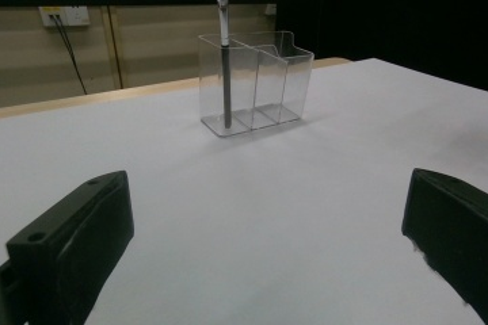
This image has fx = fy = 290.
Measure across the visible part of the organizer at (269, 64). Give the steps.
Real size ~ 13.2 cm
Opposite edges: (200, 86), (308, 81)
Apparent size = sqrt((308 - 200)**2 + (86 - 81)**2) = 108 px
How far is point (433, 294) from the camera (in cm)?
18.7
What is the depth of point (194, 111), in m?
0.393
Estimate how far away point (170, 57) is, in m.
1.519
